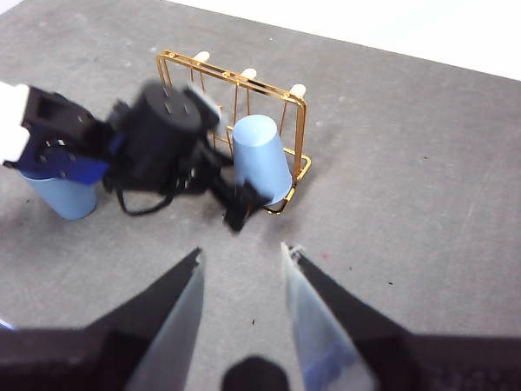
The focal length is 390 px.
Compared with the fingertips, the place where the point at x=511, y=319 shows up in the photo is lower.
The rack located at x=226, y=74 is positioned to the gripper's left.
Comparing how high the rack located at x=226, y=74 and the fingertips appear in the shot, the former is higher.
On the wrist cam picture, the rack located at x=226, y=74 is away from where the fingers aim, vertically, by 2 centimetres up.
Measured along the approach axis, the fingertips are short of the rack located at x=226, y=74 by 41 centimetres.
